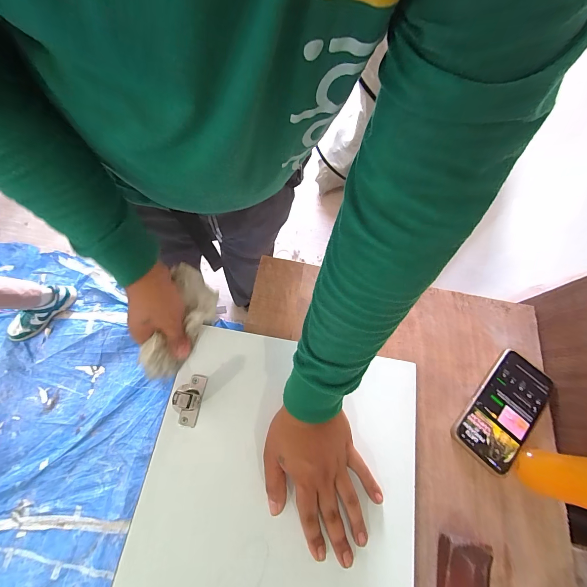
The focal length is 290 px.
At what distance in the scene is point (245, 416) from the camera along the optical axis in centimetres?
37.3

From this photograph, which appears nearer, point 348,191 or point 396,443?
point 348,191

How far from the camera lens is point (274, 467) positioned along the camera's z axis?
0.33 m

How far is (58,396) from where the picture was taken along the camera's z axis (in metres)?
1.05

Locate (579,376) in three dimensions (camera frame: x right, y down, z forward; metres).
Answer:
(0.387, 0.113, 0.395)

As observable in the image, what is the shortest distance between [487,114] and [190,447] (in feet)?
1.38

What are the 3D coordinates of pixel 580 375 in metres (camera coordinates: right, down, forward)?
(0.387, 0.110, 0.393)

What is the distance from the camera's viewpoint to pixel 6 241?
1.22 metres

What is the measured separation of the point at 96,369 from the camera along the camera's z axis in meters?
1.08

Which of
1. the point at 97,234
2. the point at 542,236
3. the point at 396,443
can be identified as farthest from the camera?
the point at 542,236

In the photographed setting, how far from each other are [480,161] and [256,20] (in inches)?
6.04

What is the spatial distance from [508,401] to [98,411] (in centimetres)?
121.9

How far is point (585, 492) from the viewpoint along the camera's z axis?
1.031 ft

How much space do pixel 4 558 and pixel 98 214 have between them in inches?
50.19

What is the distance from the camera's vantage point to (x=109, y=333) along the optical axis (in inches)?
43.52

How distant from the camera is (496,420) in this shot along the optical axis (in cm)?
39.8

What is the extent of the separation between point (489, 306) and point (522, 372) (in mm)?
109

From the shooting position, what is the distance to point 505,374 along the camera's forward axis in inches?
16.75

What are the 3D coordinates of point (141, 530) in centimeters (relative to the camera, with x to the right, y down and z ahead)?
(-16.9, 26.2, 32.3)

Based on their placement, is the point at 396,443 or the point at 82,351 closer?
the point at 396,443

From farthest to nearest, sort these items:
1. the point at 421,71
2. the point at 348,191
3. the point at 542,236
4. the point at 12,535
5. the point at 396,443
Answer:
the point at 12,535, the point at 542,236, the point at 396,443, the point at 348,191, the point at 421,71

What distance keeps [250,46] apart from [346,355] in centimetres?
24.5

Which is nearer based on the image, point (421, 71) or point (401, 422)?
point (421, 71)
